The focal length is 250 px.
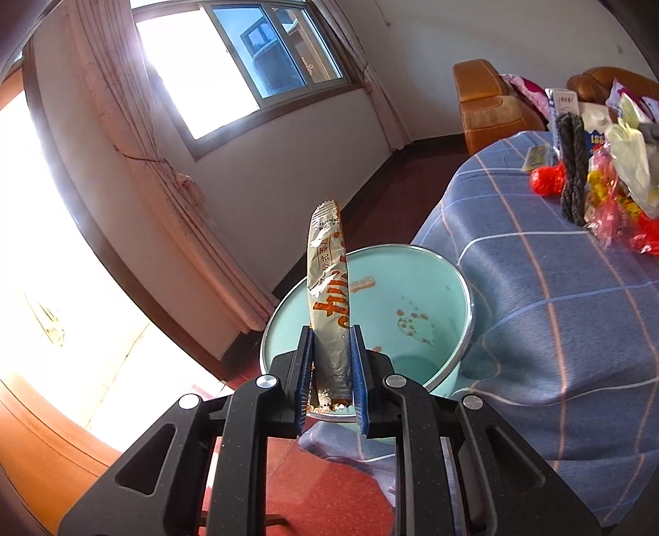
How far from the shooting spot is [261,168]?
47.55 inches

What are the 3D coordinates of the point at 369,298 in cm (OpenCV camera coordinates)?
(5.7, 3.9, 36.5)

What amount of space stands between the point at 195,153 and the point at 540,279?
1.194m

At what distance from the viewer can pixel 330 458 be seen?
0.385 m

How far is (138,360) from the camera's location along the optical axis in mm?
1676

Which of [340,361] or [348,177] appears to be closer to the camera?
[340,361]

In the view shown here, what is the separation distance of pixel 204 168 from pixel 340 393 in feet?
3.754

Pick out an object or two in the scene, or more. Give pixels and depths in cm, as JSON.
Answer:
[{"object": "open pale green bin", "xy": [412, 264], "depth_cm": 30.0}, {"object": "crumpled snack wrapper", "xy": [328, 297], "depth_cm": 13.9}]

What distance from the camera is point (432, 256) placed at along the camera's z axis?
0.263 metres

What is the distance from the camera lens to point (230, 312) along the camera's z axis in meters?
1.048

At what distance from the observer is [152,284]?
807mm

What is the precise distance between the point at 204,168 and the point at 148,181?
12.28 inches

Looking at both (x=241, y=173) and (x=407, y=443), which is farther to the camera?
(x=241, y=173)

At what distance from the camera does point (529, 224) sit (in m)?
0.212

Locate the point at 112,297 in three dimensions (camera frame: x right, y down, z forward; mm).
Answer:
(-2023, 249, 1707)

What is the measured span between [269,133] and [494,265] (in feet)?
4.476

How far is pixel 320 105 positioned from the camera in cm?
153.2

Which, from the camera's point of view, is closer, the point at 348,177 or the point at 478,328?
the point at 478,328
